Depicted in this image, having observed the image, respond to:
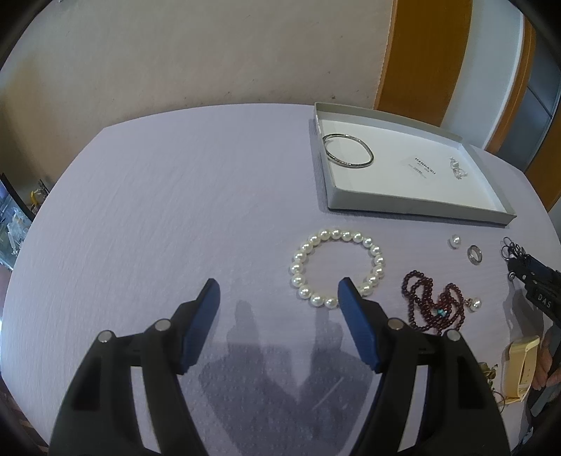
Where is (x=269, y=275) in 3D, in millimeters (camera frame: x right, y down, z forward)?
(-8, 34, 157)

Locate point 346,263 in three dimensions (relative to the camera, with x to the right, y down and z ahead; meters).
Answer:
(0.052, 0.027, 0.163)

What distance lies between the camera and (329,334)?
0.131 meters

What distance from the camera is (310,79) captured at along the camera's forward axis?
0.320m

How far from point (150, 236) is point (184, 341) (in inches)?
5.59

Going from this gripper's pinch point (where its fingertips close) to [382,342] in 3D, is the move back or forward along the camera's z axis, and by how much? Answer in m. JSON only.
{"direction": "back", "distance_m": 0.063}

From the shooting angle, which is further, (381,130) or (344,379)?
(381,130)

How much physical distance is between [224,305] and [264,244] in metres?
0.058

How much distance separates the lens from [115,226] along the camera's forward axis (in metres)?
0.181

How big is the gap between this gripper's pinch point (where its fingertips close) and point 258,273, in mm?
31

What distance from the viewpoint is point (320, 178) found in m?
0.219

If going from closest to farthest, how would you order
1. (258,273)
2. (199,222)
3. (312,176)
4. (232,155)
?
(258,273) < (199,222) < (312,176) < (232,155)

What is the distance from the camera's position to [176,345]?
6.5 cm

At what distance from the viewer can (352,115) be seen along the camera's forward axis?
28.7 cm

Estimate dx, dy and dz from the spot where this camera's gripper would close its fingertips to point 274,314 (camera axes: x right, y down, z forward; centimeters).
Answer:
(-0.4, 2.4, 1.0)

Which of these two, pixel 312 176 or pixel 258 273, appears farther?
pixel 312 176

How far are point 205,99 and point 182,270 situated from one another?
355mm

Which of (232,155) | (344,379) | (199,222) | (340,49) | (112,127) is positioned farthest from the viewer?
(112,127)

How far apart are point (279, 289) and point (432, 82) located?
450 mm

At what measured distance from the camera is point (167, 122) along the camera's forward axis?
0.310 m

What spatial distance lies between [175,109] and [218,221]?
0.344 metres

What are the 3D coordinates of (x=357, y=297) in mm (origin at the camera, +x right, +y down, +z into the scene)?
(38, 33, 97)

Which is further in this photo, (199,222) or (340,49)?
(340,49)

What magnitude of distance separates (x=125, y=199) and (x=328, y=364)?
26.0 cm

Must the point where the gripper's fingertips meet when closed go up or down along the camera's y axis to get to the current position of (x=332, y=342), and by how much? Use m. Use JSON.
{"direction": "down", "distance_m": 0.041}

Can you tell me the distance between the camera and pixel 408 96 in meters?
0.300

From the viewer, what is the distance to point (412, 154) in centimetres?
25.7
